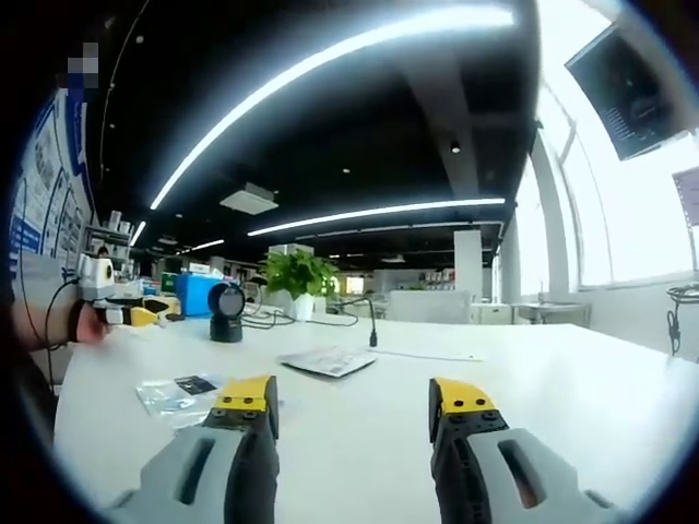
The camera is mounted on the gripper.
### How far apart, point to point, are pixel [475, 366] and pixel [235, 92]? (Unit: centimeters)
That's roughly 291.5 centimeters.

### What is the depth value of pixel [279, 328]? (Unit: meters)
Close to 0.695 meters.

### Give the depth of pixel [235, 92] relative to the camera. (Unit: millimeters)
I'd say 1643 millimeters.

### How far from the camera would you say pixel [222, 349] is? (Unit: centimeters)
Roughly 37.7 centimeters.

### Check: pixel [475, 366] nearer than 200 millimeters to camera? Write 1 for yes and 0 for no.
0

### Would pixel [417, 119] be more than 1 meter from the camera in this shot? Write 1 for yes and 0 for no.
1

